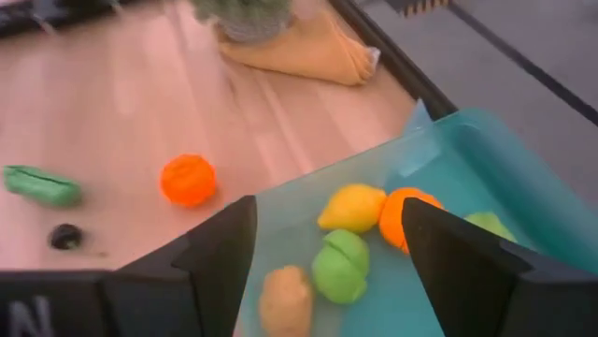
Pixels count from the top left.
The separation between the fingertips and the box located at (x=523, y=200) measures 240 millimetres.
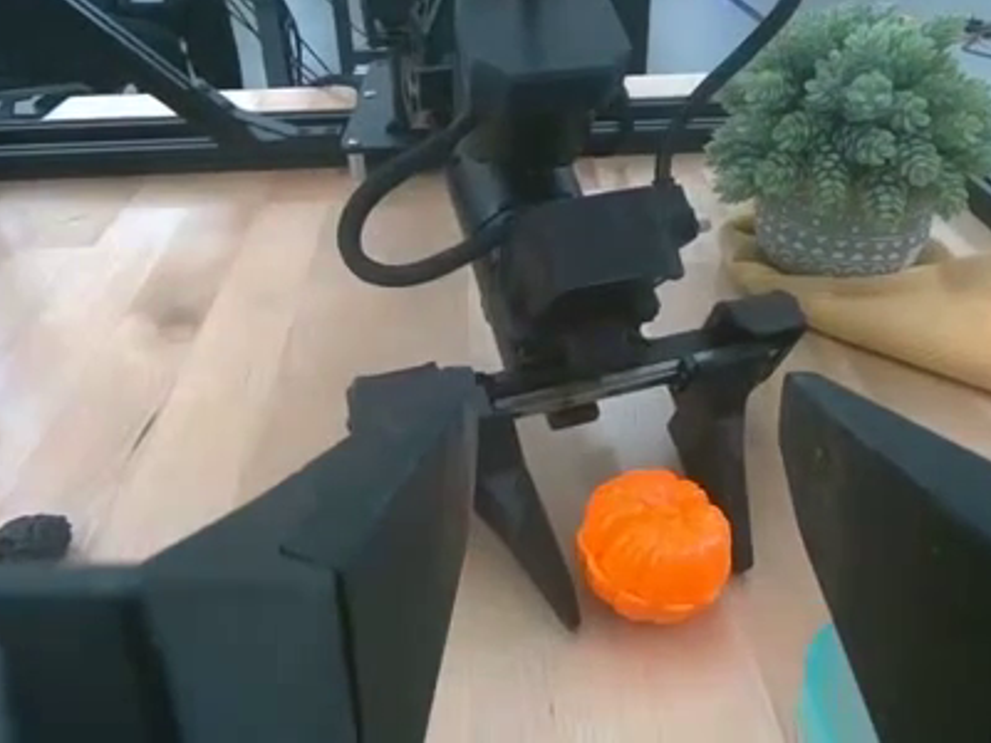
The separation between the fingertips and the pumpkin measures 167 millimetres.
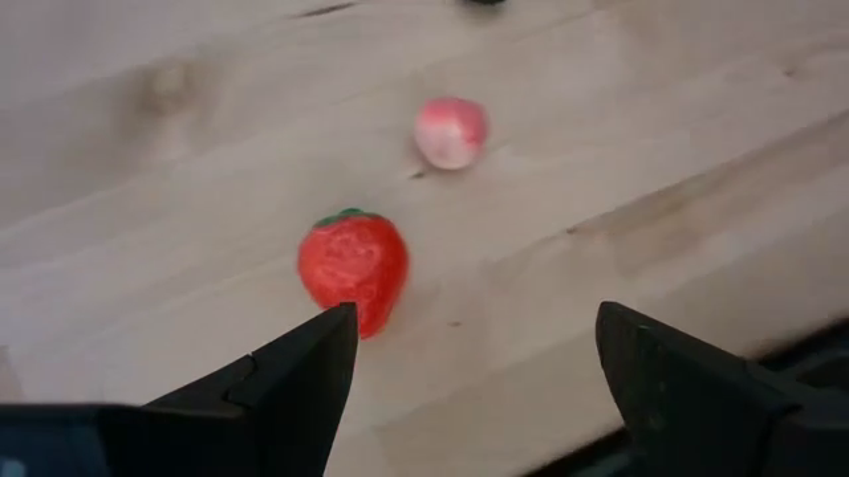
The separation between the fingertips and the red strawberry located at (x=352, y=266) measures 57 millimetres.
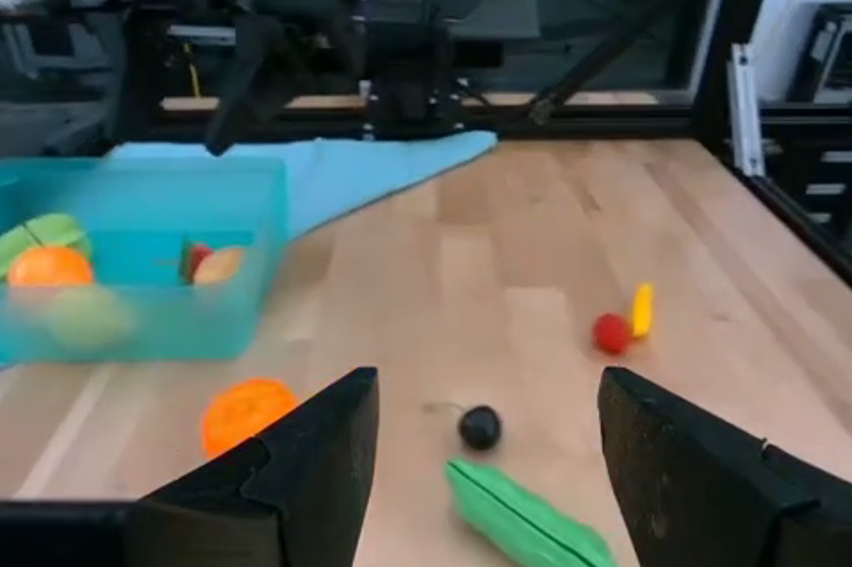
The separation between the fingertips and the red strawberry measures 293 millimetres.
